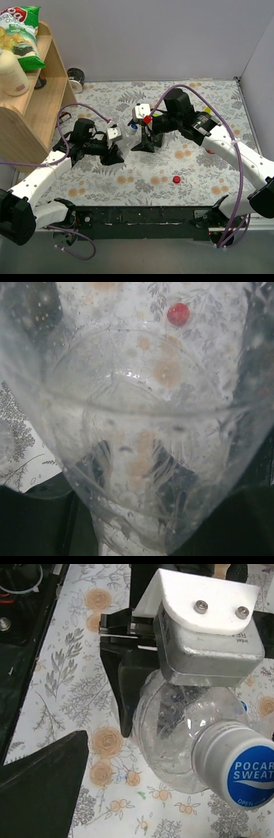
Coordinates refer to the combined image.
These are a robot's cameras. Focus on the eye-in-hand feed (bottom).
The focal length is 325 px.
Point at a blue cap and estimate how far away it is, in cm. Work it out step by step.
Location: (256, 773)
Edge pixels: (214, 792), (260, 735)
Apparent size = √((260 − 214)² + (792 − 735)²) = 73 px
Actual size ≈ 2.8 cm
Depth = focal length × actual size / apparent size = 325 × 2.8 / 73 = 12.5 cm
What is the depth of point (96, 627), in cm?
46.8
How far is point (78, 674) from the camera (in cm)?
44.0
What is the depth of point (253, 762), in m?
0.119
